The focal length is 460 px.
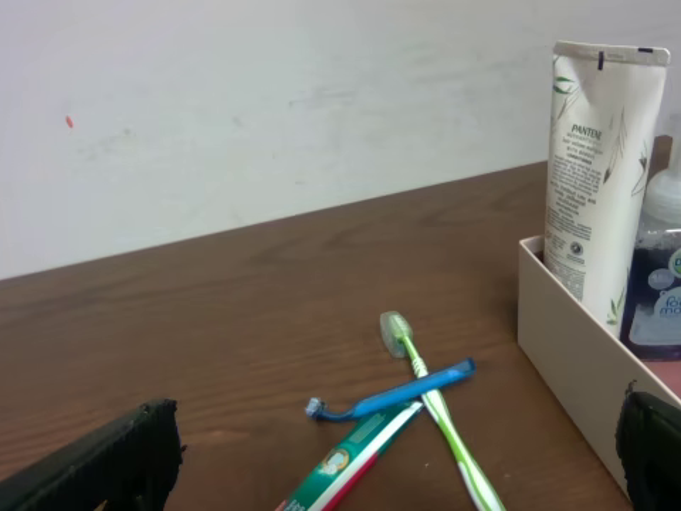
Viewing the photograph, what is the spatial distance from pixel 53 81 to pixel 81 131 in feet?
0.182

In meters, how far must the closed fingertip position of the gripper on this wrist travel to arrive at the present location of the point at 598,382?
0.193

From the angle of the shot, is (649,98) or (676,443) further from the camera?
(649,98)

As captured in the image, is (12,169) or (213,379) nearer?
(213,379)

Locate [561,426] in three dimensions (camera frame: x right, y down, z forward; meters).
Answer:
(0.140, 0.109, 0.278)

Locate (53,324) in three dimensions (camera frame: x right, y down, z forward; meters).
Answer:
(-0.295, 0.071, 0.508)

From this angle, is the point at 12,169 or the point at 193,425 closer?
the point at 193,425

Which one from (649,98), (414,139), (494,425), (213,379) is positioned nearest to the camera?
(649,98)

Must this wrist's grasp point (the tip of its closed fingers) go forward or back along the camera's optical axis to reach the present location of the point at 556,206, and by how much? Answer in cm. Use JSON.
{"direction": "forward", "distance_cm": 16.2}

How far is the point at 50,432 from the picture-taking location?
0.369m

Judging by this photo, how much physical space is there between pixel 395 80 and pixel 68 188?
41.4 cm

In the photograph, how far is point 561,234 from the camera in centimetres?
25.8

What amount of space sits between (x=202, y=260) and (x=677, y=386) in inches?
19.23

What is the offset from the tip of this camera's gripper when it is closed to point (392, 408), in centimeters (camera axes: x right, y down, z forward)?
(2.6, 6.9, 21.3)

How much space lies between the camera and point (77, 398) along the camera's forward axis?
39.8 cm

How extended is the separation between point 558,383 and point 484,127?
1.370 ft

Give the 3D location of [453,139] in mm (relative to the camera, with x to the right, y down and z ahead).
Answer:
(154, -157, 613)

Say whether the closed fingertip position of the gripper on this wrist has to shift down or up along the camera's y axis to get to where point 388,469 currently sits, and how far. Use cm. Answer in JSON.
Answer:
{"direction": "down", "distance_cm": 9.6}

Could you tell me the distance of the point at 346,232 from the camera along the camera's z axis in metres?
0.567

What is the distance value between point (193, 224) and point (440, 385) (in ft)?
1.404

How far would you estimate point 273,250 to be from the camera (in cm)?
55.8

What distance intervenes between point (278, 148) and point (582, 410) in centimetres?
45.9

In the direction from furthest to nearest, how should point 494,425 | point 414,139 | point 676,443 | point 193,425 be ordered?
point 414,139, point 193,425, point 494,425, point 676,443

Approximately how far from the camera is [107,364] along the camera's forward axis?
0.430 m

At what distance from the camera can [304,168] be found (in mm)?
607

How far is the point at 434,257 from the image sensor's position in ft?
1.569

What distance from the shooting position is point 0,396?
1.370ft
